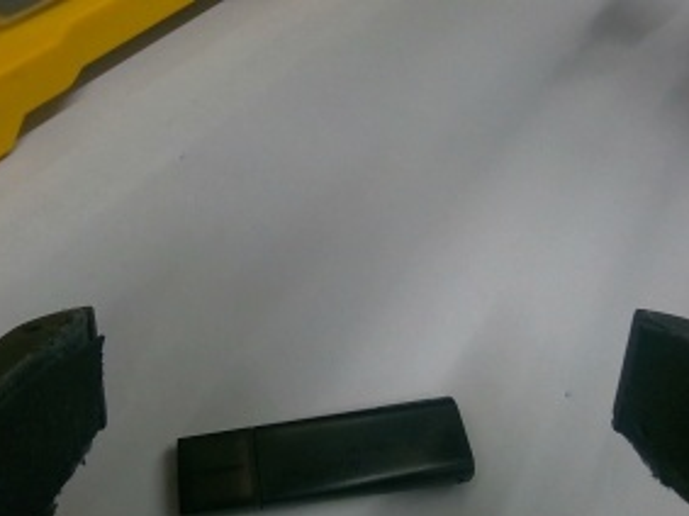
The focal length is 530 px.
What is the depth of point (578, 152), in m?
0.18
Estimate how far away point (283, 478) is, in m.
0.11
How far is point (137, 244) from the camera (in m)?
0.14
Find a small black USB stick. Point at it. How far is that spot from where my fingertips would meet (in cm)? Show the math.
Where the fingertips would meet: pixel (359, 322), depth ≈ 11.2 cm
Small black USB stick: pixel (325, 453), depth ≈ 11.0 cm
Forward = object depth - fingertip depth = 11.0 - 11.2 = -0.2 cm
Right of the fingertips ≈ -0.7 cm
Down from the fingertips ≈ 2.7 cm
Total distance = √(forward² + right² + down²) = √((-0.2)² + (-0.7)² + 2.7²) = 2.8 cm
